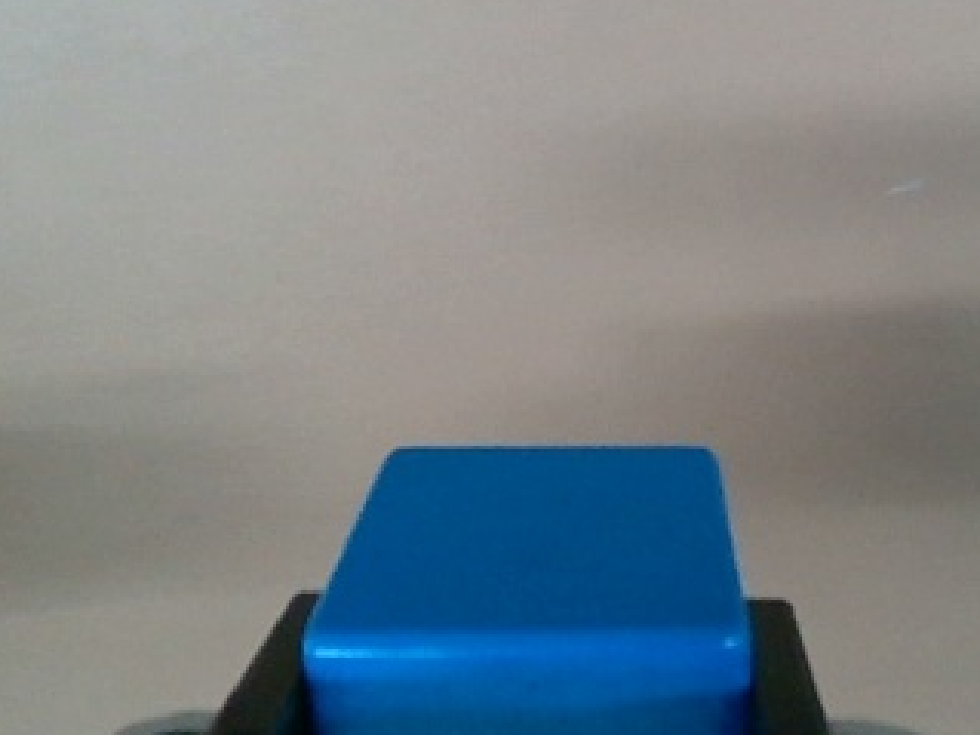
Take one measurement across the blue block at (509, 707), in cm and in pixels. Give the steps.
Real size ≈ 4.8 cm
Edge pixels: (314, 707), (744, 707)
Apparent size = 744 - 314 = 430 px
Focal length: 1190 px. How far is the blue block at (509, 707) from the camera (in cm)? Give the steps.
Distance from the camera = focal length · real size / apparent size = 1190 · 4.8 / 430 = 13.3 cm
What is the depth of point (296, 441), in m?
0.364
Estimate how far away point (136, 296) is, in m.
0.354
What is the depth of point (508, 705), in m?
0.134
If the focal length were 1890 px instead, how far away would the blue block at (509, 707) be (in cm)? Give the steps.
Distance from the camera = focal length · real size / apparent size = 1890 · 4.8 / 430 = 21.1 cm
